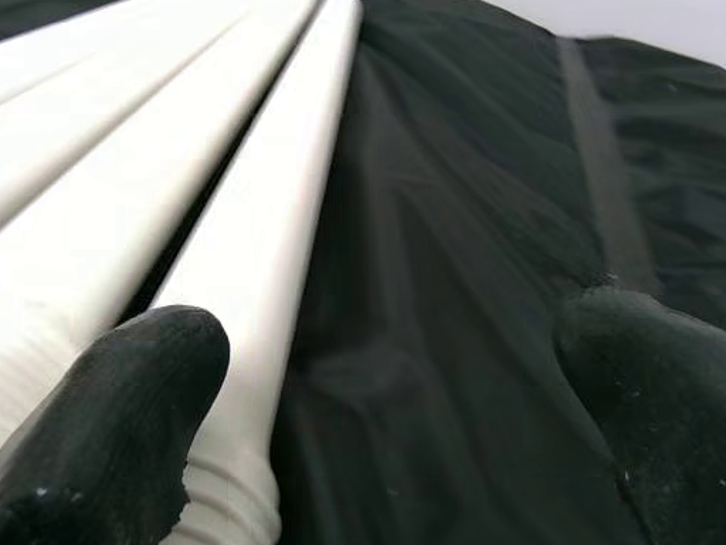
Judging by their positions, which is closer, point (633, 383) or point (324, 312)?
point (633, 383)

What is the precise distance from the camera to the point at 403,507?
4.80 inches

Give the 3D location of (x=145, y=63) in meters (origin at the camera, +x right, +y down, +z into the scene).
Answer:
(-0.085, -0.082, 0.221)

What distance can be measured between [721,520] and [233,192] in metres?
0.136

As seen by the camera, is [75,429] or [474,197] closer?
[75,429]

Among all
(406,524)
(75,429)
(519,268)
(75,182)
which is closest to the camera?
(75,429)

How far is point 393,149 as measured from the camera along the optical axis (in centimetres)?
24.2

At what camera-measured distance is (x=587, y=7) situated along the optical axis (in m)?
0.407

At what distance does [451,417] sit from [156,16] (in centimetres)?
23.5

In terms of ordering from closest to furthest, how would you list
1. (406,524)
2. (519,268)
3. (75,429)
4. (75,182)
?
(75,429), (406,524), (75,182), (519,268)

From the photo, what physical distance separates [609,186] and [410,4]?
0.766 feet

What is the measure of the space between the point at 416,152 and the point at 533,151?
0.062 metres

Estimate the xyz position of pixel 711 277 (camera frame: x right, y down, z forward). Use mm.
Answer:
(124, 2, 210)

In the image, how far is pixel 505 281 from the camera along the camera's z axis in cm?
18.7

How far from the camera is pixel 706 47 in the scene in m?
0.401

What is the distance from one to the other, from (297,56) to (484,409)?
203 mm

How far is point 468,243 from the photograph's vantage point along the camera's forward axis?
0.199 metres

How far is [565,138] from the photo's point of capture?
0.943 ft

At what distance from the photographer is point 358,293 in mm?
169

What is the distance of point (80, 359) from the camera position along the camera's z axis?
0.238 ft

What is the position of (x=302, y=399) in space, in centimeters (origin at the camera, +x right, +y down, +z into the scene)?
(-1.5, 3.0, 13.9)

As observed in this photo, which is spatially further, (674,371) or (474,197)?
(474,197)

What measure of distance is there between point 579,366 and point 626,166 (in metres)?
0.210
